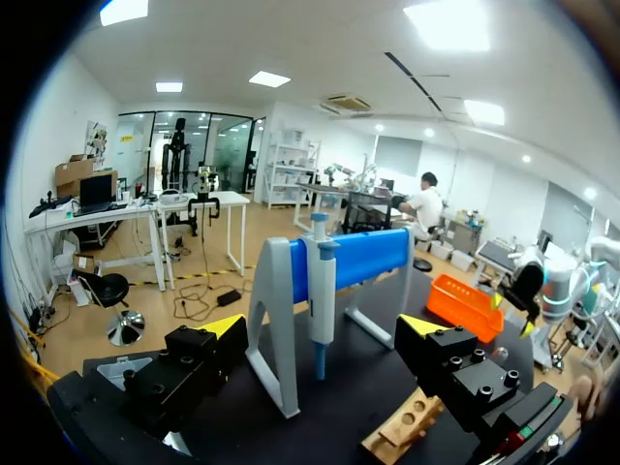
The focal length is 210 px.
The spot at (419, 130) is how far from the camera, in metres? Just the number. 3.911
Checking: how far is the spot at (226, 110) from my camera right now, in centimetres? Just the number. 417.8
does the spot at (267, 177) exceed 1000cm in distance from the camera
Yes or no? no
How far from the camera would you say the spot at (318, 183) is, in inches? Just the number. 206.9
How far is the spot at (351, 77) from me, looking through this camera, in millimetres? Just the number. 2318
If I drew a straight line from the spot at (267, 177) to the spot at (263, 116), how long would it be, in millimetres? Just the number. 1729
